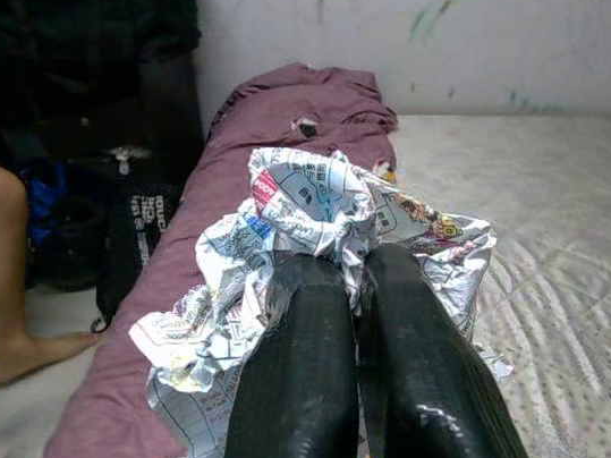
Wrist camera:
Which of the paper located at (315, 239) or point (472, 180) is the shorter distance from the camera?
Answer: the paper located at (315, 239)
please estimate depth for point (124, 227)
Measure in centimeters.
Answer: 116.6 centimeters
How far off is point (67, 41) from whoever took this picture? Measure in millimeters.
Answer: 973 millimeters
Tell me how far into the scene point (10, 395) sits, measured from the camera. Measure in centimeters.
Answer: 104.8 centimeters
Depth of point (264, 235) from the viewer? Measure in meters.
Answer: 0.099 meters
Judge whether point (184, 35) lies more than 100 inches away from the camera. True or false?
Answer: false
